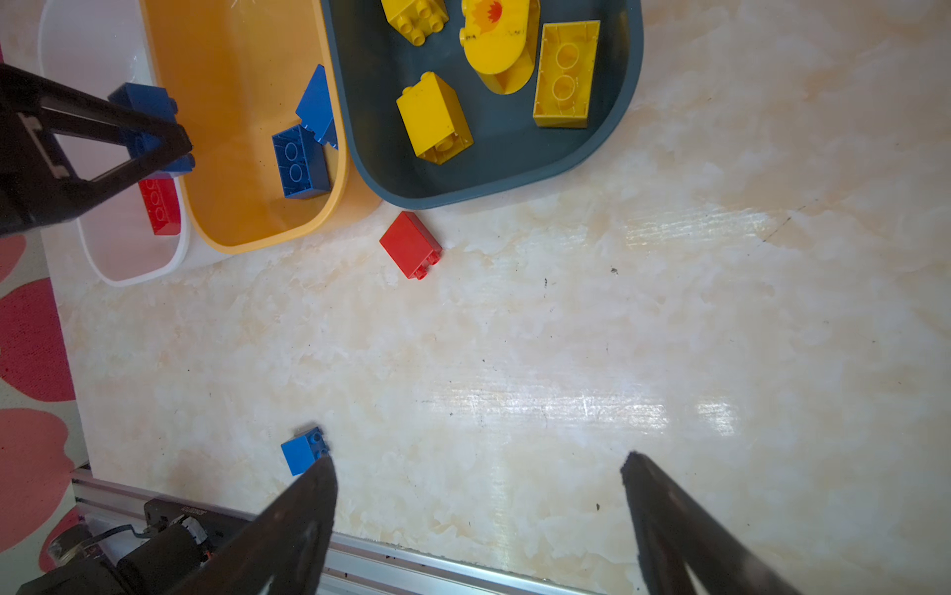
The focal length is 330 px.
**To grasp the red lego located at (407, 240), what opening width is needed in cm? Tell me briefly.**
Maybe 3.5 centimetres.

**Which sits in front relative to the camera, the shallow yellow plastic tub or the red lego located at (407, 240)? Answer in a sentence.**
The red lego is closer to the camera.

